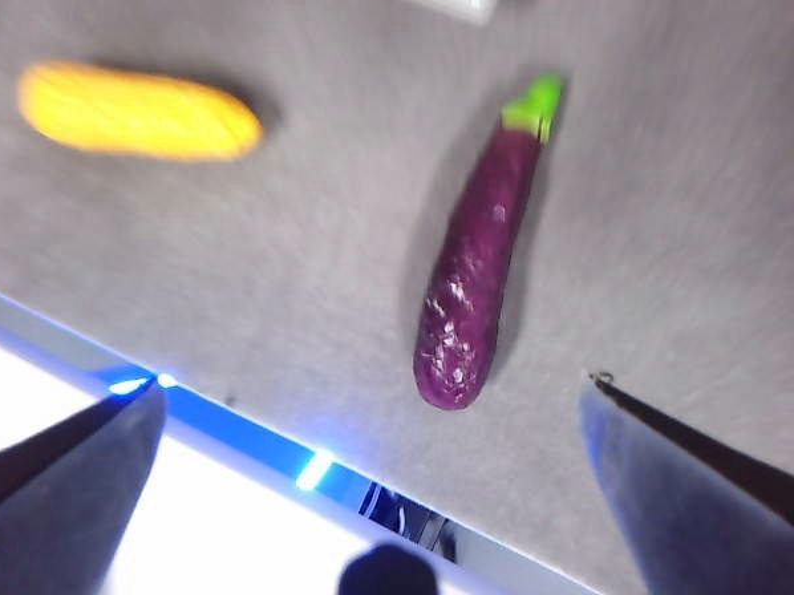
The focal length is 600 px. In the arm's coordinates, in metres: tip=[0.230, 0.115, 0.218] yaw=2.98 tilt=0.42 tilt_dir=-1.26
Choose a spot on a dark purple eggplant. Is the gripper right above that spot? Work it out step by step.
Dark purple eggplant: at (474, 268)
Going straight down, the gripper lands at: (448, 336)
Error right in the image ~ 0.012 m
Error up in the image ~ 0.033 m
Image right, in the arm's axes = (cos(yaw), sin(yaw)) = (cos(2.98), sin(2.98)) = (-0.987, 0.161)
Image up, in the arm's axes = (-sin(yaw), cos(yaw)) = (-0.161, -0.987)
Move = error right * image right + error up * image up = 0.012 * (-0.987, 0.161) + 0.033 * (-0.161, -0.987) = (-0.017, -0.031) m
Goal = tip + move = (0.230, 0.115) + (-0.017, -0.031) = (0.213, 0.084) m
Distance to move = sqrt((-0.017)**2 + (-0.031)**2) = 0.035 m
Lined up (within 0.02 m)? 0.035 >= 0.02, so no
